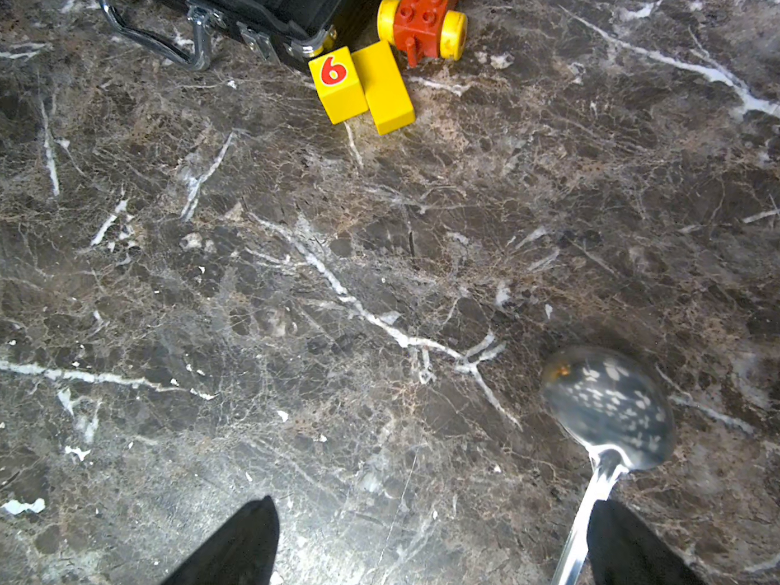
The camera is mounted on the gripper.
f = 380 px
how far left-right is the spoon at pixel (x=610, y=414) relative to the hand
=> Right 9.5 cm
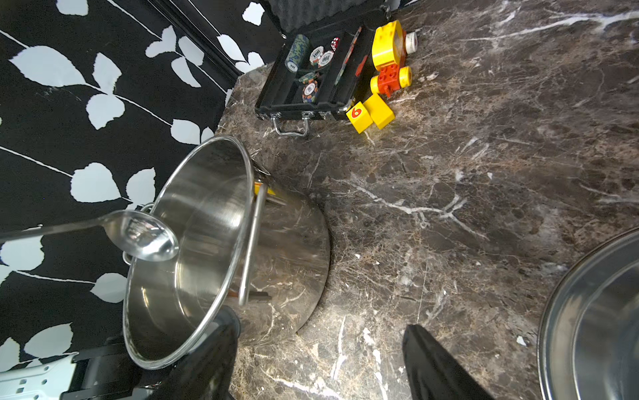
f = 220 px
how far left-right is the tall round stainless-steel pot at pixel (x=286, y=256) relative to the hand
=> Left 3.5 cm
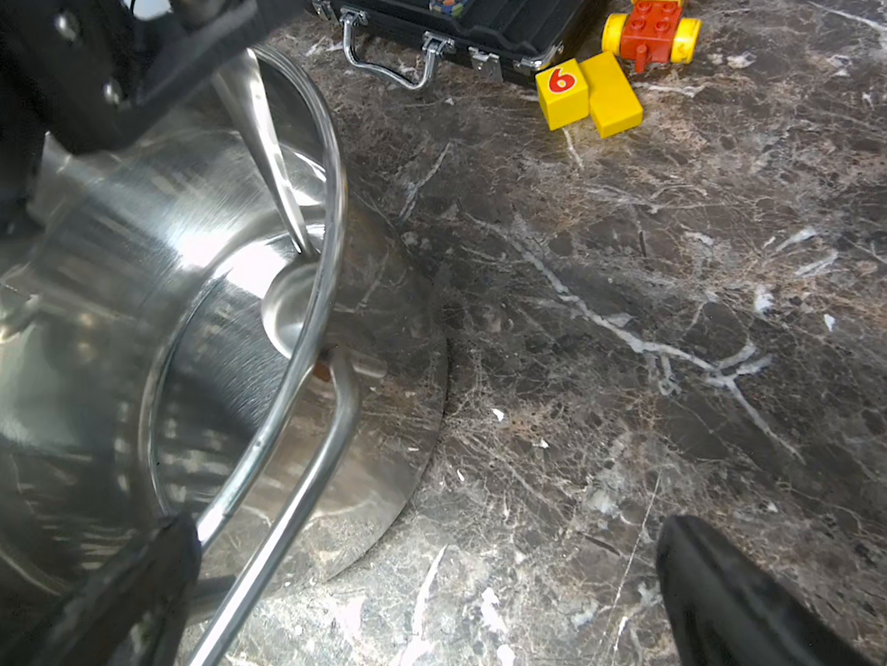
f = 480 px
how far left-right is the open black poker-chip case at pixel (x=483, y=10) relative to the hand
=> Right 4.8 cm
